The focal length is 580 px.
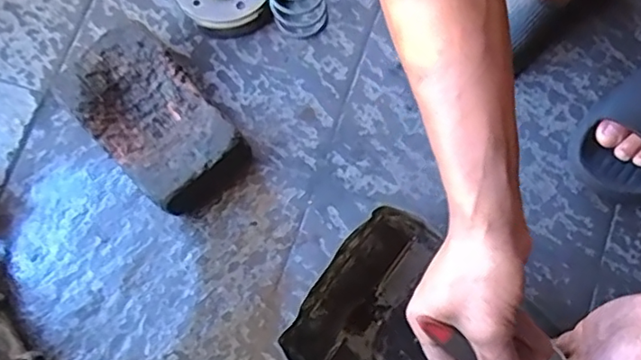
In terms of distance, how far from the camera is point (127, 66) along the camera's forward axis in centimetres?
59.5

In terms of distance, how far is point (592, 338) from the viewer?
411 millimetres

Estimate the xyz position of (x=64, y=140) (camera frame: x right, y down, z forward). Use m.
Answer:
(-0.260, -0.039, 0.631)

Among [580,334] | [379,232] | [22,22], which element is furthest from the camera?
[22,22]

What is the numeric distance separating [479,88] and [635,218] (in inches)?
12.09

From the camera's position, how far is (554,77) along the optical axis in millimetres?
596

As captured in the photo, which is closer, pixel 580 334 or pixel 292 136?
pixel 580 334

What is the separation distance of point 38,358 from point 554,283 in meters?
0.501

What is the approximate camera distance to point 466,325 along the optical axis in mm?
362

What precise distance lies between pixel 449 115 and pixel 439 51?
4.1 cm

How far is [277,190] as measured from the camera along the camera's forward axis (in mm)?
599

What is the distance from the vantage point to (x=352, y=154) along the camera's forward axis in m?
0.599

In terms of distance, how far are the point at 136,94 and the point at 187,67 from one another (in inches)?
2.55

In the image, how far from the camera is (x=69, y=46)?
655mm

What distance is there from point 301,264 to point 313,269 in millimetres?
13

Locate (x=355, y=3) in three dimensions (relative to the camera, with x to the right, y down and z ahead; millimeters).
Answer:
(40, -192, 638)

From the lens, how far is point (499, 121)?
1.203 feet

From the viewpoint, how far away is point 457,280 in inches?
14.46

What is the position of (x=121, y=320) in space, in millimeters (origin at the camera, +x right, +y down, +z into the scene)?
(-191, 137, 583)

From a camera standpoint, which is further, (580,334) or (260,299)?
(260,299)

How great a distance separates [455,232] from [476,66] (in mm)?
109

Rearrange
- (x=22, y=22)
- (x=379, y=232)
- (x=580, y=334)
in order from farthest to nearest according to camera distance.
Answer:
(x=22, y=22)
(x=379, y=232)
(x=580, y=334)
